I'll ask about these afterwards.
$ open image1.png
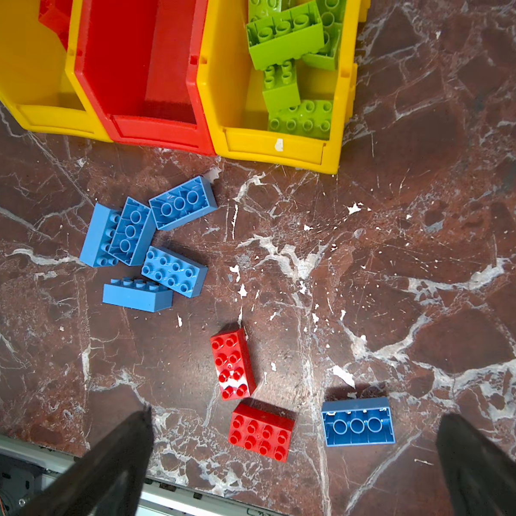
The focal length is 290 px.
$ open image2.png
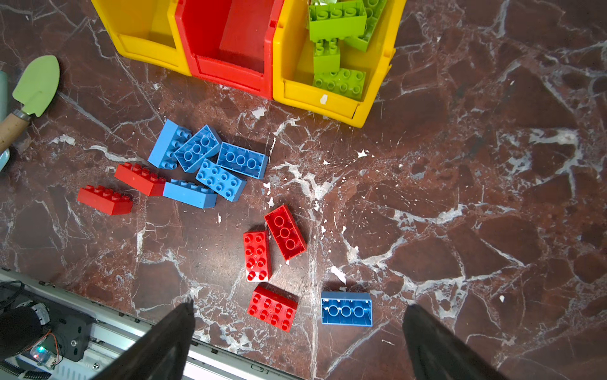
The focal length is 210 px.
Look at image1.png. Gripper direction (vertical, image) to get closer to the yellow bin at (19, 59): up.
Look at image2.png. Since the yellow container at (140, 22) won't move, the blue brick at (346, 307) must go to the left in the image to meet it.
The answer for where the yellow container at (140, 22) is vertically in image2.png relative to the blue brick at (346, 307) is up.
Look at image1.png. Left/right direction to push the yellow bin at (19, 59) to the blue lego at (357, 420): right.
